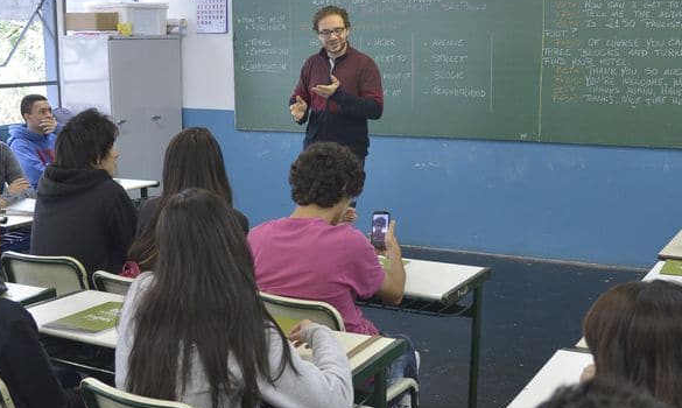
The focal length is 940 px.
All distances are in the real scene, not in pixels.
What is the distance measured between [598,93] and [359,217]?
7.13 ft

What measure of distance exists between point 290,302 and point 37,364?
809 mm

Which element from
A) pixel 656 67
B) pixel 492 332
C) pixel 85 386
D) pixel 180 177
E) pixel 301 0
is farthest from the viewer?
pixel 301 0

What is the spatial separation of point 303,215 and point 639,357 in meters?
1.94

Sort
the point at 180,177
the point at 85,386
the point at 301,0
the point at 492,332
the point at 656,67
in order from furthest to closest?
1. the point at 301,0
2. the point at 656,67
3. the point at 492,332
4. the point at 180,177
5. the point at 85,386

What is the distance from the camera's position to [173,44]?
8.41 meters

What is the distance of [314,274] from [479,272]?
36.7 inches

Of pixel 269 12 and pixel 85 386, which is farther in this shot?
pixel 269 12

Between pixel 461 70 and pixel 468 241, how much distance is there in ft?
4.32

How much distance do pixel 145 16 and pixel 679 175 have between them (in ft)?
15.1

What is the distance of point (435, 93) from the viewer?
723 centimetres

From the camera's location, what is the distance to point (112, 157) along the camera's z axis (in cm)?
405

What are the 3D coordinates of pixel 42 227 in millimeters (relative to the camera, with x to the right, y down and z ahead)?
(-1242, 101, 3910)

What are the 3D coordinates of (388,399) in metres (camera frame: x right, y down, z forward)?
(0.16, 0.64, 3.04)

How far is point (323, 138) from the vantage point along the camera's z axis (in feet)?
18.5

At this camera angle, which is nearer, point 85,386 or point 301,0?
point 85,386

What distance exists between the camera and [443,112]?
23.7 ft

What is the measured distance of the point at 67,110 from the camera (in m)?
7.94

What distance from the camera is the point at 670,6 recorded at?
629cm

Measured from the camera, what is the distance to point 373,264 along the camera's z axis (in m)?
3.18

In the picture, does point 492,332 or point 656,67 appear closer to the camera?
point 492,332

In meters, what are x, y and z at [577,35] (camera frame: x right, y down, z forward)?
(1.66, -1.18, 6.63)

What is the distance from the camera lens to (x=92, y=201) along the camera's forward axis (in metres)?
3.86
